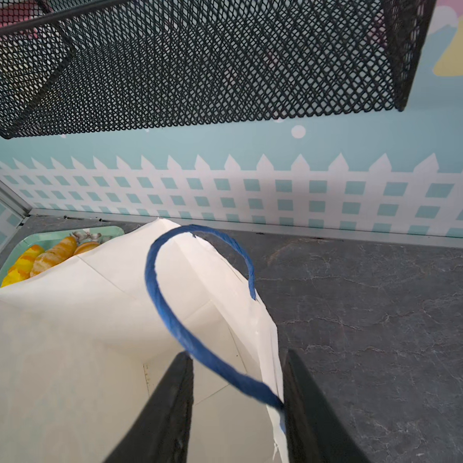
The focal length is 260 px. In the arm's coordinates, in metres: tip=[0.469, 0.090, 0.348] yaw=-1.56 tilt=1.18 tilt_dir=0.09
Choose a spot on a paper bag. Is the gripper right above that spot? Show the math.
Paper bag: pixel (70, 349)
Going straight down, the gripper lands at: (283, 432)
Error right in the image ≈ -0.214 m
Error up in the image ≈ 0.062 m
Image right, in the arm's axes = (cos(yaw), sin(yaw)) = (cos(-1.56), sin(-1.56)) = (0.011, -1.000)
Image up, in the arm's axes = (-sin(yaw), cos(yaw)) = (1.000, 0.011)
Move = error right × image right + error up × image up = -0.214 × (0.011, -1.000) + 0.062 × (1.000, 0.011) = (0.060, 0.215) m
New position = tip + move = (0.469, 0.090) + (0.060, 0.215) = (0.529, 0.305) m
Length of the move = √(0.060² + 0.215²) = 0.223 m
Lined up (within 0.02 m)? 0.223 ≥ 0.02, so no
